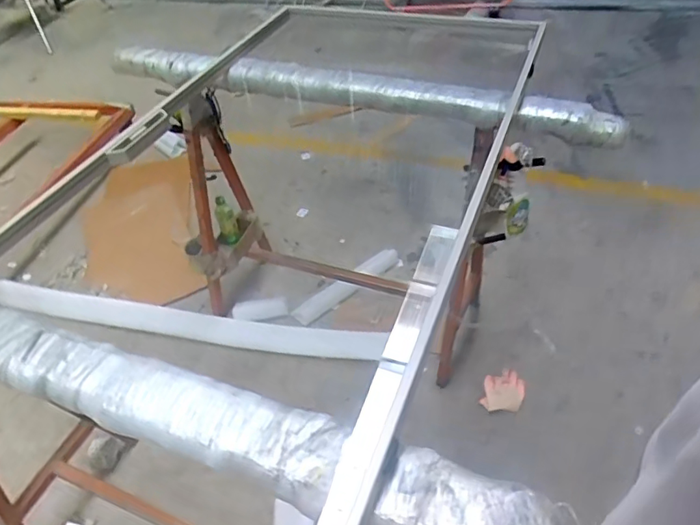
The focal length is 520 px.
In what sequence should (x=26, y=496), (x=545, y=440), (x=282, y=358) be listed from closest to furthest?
(x=26, y=496)
(x=545, y=440)
(x=282, y=358)

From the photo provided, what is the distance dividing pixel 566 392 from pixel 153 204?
1684 mm

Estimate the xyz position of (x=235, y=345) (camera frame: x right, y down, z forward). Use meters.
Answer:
(-0.373, 0.273, 1.699)

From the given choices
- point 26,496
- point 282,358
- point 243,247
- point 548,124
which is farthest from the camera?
point 243,247

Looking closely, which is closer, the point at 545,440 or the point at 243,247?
the point at 545,440

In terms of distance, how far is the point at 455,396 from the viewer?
1542 millimetres

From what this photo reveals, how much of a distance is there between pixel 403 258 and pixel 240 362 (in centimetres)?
70.3

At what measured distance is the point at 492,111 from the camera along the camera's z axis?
1.07 metres

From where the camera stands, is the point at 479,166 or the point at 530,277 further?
the point at 530,277

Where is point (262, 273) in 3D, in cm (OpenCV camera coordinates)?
(-30.9, 4.0, 183.4)

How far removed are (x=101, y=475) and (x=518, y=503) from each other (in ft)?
4.20

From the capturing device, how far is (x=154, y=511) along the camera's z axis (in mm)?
1131

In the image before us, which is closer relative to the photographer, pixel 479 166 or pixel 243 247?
pixel 479 166

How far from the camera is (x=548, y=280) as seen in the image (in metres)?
1.81

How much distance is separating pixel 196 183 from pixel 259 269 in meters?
0.43

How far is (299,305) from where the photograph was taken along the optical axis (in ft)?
5.85

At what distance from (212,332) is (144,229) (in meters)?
0.70

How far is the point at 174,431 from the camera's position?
588mm

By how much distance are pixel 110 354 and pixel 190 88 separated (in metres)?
0.89

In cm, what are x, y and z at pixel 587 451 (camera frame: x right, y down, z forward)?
(67.9, 54.3, 148.9)

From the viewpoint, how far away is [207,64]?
4.249ft

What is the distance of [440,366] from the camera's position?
1.52m

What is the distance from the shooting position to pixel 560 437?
4.933ft
